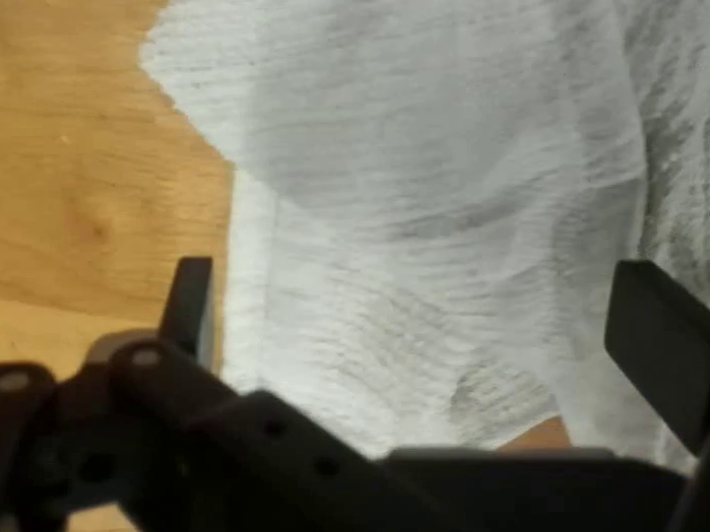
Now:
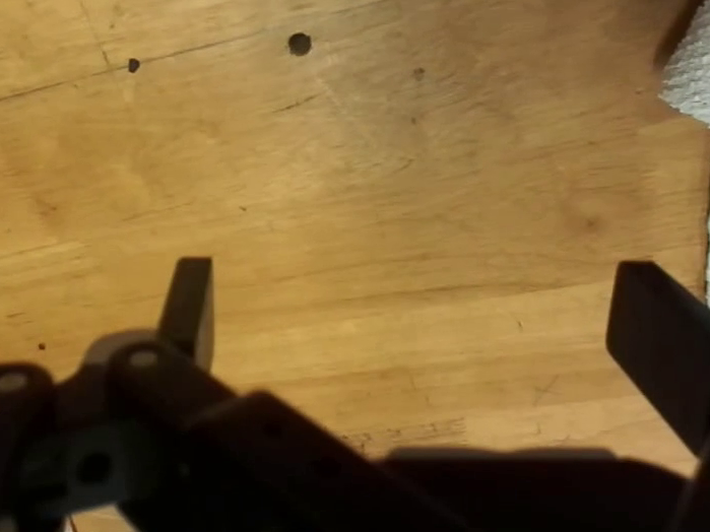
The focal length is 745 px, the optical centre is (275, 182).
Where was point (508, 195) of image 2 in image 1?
[3, 157]
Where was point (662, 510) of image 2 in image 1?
on the gripper
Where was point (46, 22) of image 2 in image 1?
out of view
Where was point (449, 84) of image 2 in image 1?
out of view
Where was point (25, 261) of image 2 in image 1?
out of view
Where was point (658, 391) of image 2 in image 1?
on the gripper
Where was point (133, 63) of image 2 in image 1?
out of view
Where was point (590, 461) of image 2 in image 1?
on the gripper
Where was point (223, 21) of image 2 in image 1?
out of view
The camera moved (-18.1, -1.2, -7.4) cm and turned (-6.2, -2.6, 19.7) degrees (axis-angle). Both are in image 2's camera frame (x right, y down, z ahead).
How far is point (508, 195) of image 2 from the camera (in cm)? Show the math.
In image 1: (3, 157)
Lens distortion: small
Without the rotation = (3, 157) rotated by (6.2, 2.6, -19.7) degrees = (33, 165)
Disparity in x = 33 - 508 = -475 px
Pixels from centre = 33 - 275 = -242 px
Depth = (focal length * move right - pixels from centre * move ahead) / disparity = (745 * (-18.1) - (-242) * (-7.4)) / (-475) = (-13484.5 - 1790.8) / (-475) = -15275.3 / (-475) = 32.2 cm
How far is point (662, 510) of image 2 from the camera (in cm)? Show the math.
In image 1: it moves with the camera, so can't triangulate
Depth ~ 8.7 cm
